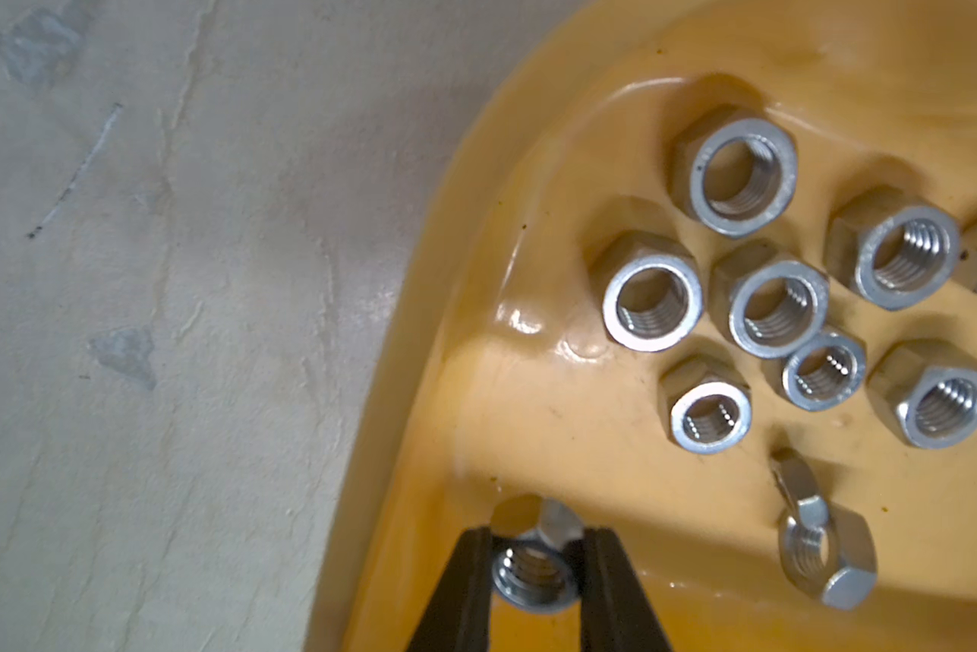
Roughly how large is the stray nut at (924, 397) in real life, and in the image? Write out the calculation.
Real size ≈ 2.5 cm
Edge pixels: (893, 429), (968, 354)
Apparent size = sqrt((968 - 893)^2 + (429 - 354)^2) = 106 px
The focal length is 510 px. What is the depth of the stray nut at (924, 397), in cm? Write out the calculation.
Distance = focal length * real size / apparent size = 510 * 2.5 / 106 = 12.0 cm
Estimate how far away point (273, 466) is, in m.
0.142
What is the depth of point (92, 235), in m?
0.118
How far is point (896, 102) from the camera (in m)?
0.114
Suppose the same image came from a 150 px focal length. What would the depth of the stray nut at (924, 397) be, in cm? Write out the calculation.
Distance = focal length * real size / apparent size = 150 * 2.5 / 106 = 3.5 cm
